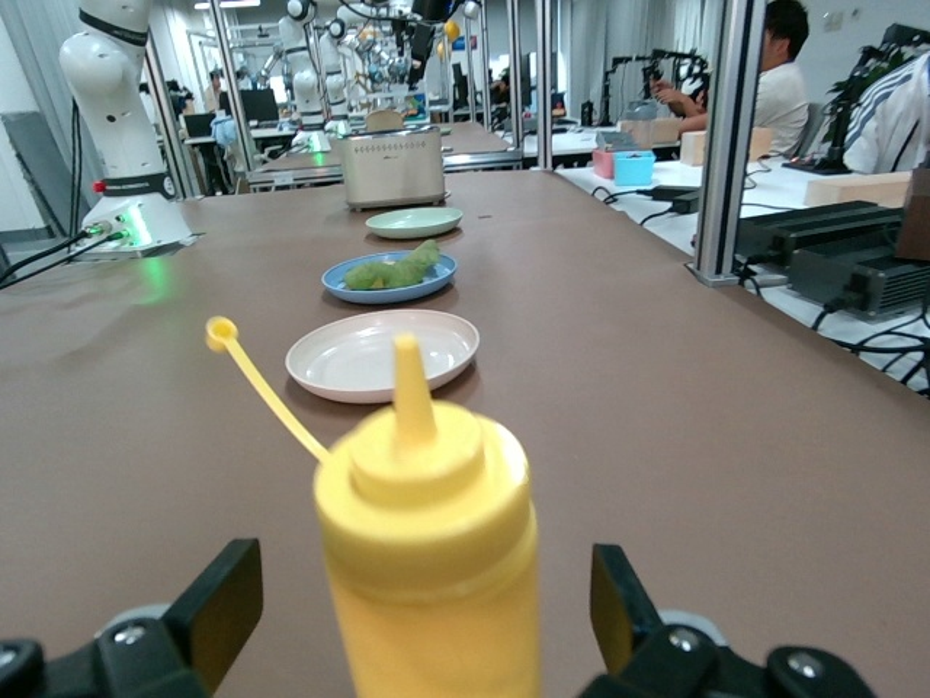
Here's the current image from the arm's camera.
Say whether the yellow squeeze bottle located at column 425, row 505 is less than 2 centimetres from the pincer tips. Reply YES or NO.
NO
